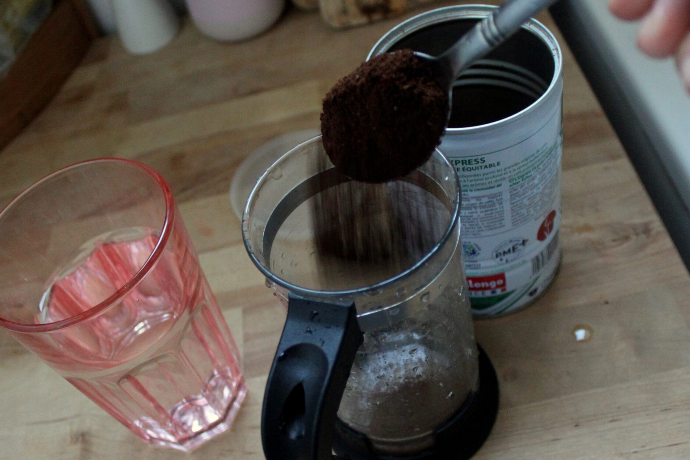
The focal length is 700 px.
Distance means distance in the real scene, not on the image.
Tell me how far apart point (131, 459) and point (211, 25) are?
17.4 inches

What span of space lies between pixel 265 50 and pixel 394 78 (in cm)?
45

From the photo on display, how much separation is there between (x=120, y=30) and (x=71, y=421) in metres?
0.44

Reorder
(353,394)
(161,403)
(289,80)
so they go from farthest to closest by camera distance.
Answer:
(289,80) > (161,403) > (353,394)

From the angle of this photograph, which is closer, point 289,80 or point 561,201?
point 561,201

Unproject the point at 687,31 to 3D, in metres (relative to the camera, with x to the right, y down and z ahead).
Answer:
(0.16, -0.09, 0.31)

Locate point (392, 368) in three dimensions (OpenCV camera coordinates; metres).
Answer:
(0.03, 0.08, 0.40)

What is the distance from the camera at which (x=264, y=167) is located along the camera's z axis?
2.05ft

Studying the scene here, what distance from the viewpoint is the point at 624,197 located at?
1.76 feet

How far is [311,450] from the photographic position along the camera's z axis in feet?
1.00

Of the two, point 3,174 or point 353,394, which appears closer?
point 353,394

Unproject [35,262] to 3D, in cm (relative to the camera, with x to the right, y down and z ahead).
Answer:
(-20, 2, 45)

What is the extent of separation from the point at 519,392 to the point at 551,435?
1.4 inches

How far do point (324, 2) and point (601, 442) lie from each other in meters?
0.48

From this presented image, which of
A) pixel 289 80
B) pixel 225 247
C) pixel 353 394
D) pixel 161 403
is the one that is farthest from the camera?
pixel 289 80

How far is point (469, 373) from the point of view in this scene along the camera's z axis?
430 mm

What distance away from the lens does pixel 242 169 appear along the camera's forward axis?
2.04ft

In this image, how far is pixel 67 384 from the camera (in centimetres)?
52

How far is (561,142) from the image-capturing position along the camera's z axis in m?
0.40

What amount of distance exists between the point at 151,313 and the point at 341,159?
193mm

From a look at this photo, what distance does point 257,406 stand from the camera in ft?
1.60

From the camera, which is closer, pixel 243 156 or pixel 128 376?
pixel 128 376

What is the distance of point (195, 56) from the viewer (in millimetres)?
743
